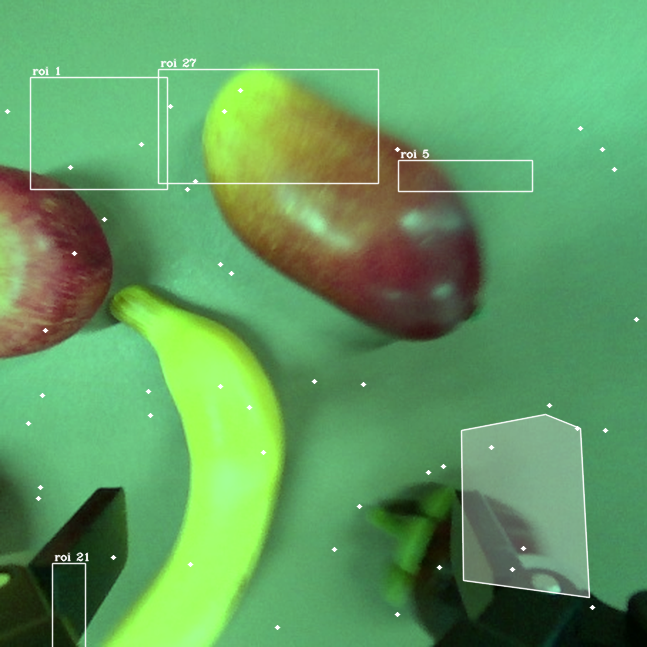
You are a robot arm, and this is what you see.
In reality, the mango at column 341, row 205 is 6.2 centimetres wide.
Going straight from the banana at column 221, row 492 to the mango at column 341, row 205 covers 11.8 centimetres.
